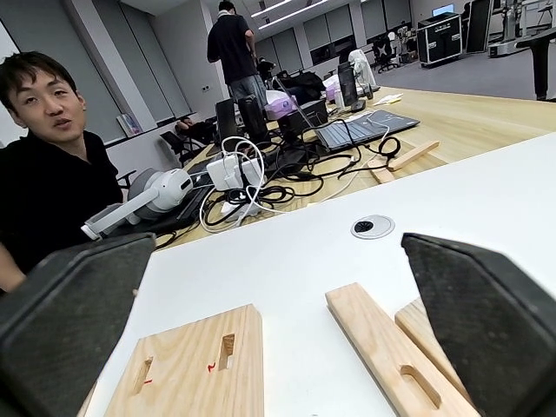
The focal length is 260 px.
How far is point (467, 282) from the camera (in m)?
0.064
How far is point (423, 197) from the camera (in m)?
0.384
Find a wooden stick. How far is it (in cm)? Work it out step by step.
Position in the image: (415, 387)
Edge pixels: (376, 378), (414, 344)
Size in pixels = √((414 − 376)² + (378 − 344)²) = 51 px
True size ≈ 3.8 cm
Depth = focal length × true size ÷ size in pixels = 260 × 3.8 ÷ 51 = 19.4 cm
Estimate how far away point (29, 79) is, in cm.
70.0
